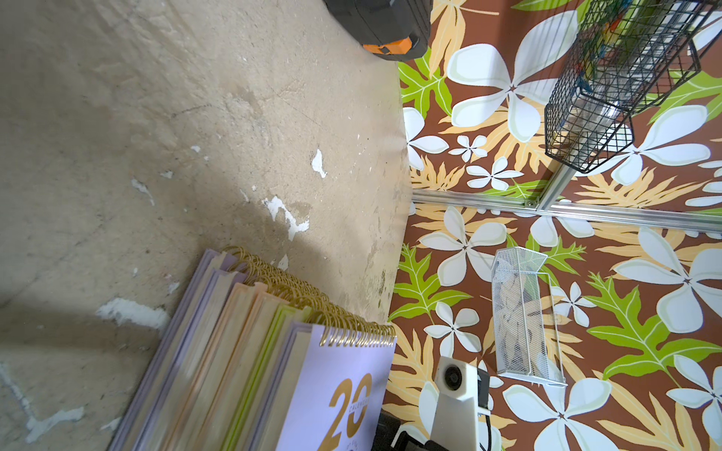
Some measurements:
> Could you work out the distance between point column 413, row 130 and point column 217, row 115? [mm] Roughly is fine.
621 millimetres.
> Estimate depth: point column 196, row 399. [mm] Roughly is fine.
112 millimetres.
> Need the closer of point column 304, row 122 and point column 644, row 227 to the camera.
Point column 304, row 122.
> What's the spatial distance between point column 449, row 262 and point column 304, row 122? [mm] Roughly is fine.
656 millimetres.
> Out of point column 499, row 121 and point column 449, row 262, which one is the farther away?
Point column 449, row 262.
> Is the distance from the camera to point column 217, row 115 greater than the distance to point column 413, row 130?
Nope.
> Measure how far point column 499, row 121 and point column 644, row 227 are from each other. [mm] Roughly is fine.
565 millimetres.
